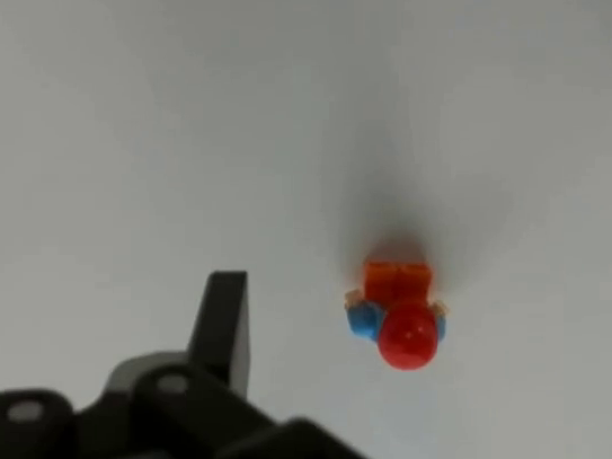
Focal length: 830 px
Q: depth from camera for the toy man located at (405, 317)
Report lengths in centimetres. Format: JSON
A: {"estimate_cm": 17.4}
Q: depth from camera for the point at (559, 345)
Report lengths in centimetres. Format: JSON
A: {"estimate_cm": 20.1}
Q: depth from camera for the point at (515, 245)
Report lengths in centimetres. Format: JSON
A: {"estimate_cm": 19.5}
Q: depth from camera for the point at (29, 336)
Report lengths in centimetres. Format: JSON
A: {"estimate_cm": 20.1}
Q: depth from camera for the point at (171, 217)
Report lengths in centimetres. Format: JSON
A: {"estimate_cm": 19.3}
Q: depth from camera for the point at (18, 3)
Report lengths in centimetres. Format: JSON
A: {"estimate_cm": 18.2}
